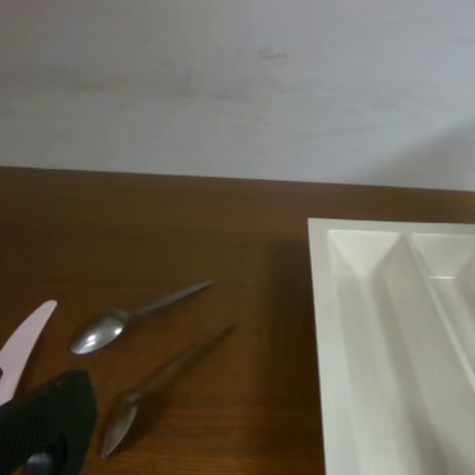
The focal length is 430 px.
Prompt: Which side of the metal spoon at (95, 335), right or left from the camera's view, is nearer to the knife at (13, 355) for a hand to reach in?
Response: Left

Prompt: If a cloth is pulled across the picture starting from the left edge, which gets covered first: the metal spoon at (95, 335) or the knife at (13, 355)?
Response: The knife

